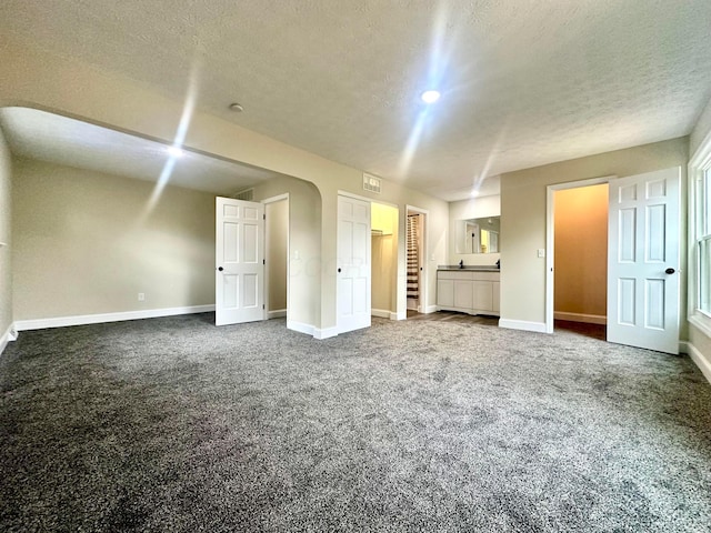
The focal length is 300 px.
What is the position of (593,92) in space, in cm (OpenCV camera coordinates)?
(191, -139, 244)

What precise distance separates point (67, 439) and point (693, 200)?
219 inches

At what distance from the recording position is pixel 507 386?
2430mm

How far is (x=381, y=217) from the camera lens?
592 cm

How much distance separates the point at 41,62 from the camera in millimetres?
1982

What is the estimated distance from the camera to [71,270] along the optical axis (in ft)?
15.4

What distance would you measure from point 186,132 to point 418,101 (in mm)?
2021

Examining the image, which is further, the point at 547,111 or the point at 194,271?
the point at 194,271

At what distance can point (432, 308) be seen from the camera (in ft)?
20.2

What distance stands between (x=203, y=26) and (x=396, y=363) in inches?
116

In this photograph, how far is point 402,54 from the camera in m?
2.01

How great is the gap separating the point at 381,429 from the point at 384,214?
14.8 feet

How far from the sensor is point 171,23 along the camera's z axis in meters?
1.77

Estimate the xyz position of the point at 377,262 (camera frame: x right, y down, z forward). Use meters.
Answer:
(0.41, -0.07, 5.80)

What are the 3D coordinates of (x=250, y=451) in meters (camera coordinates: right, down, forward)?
(-0.55, 0.97, 1.60)

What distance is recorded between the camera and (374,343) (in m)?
3.75

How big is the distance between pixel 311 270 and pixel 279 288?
5.37 feet

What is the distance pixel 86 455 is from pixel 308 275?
3.03m

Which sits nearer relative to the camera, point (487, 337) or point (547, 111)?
point (547, 111)

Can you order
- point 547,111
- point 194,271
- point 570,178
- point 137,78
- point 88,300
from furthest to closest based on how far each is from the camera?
point 194,271 > point 88,300 > point 570,178 > point 547,111 > point 137,78

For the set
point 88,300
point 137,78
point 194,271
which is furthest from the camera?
point 194,271

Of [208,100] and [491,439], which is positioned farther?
[208,100]

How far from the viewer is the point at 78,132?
3410 millimetres
